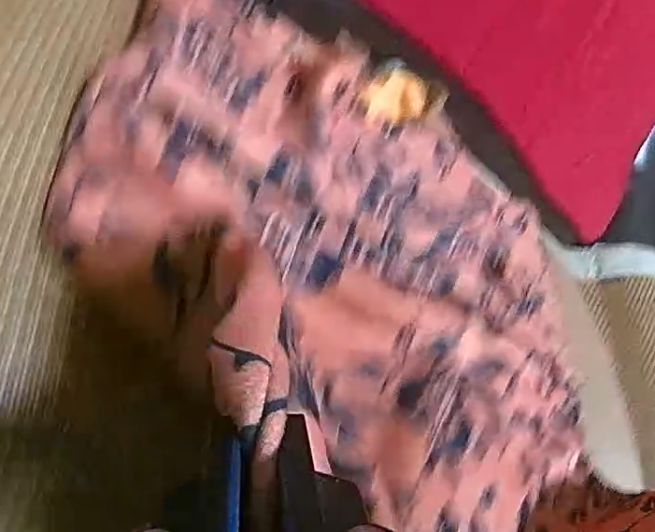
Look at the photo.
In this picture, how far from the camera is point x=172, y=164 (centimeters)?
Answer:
26.4 centimeters
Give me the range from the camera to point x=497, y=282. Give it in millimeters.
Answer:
453 millimeters
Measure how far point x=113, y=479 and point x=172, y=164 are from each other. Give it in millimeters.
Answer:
147 millimeters
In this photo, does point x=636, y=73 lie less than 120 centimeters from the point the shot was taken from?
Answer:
yes
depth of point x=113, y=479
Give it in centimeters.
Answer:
19.1 centimeters
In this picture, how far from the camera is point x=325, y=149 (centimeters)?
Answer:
37.6 centimeters
